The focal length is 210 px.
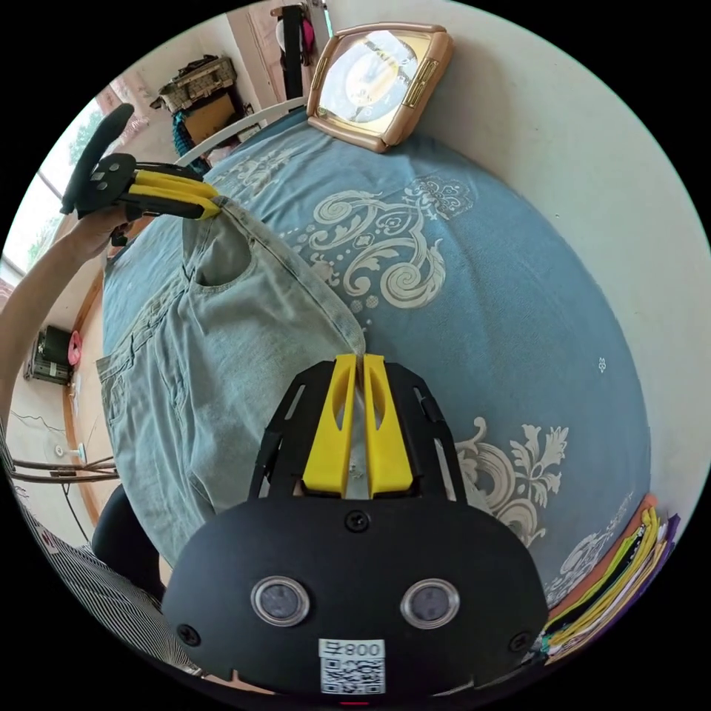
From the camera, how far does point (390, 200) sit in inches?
11.18

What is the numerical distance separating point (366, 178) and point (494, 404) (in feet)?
1.40

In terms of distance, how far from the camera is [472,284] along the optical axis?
0.25m

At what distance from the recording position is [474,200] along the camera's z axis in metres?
0.27

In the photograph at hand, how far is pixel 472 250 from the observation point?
253 mm

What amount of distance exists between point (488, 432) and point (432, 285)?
0.647 feet

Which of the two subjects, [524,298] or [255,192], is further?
[255,192]

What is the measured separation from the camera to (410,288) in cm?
25.4

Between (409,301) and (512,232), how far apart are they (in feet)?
0.79

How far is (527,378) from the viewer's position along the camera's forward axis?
0.719 ft

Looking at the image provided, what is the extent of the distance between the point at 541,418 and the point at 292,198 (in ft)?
1.75

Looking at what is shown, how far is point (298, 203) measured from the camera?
301 millimetres

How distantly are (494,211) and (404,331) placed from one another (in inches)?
11.48

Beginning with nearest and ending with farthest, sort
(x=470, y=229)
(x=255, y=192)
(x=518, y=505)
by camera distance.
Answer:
1. (x=518, y=505)
2. (x=470, y=229)
3. (x=255, y=192)

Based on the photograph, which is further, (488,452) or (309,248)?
(309,248)

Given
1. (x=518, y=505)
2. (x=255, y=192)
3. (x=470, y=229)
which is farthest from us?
(x=255, y=192)

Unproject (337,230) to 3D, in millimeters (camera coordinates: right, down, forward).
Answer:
(-33, -200, 281)

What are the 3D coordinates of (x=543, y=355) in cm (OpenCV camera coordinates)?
(25.4, -1.0, 22.0)

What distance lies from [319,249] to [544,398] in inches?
15.00

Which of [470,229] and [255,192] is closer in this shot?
[470,229]

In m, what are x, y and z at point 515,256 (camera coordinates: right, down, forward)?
(0.244, -0.165, 0.245)

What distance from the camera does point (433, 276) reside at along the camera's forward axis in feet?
0.83

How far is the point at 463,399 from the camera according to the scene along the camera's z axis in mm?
226
